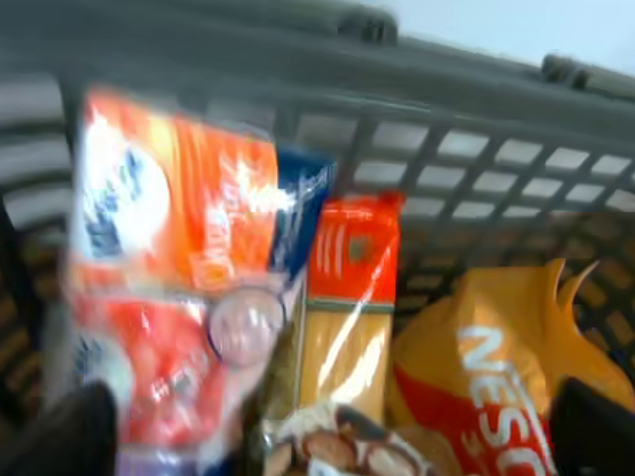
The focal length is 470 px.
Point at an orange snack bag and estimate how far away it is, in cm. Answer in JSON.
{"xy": [491, 348], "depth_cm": 24.0}
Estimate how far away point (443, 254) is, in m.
0.302
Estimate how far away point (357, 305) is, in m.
0.232
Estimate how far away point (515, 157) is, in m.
0.245
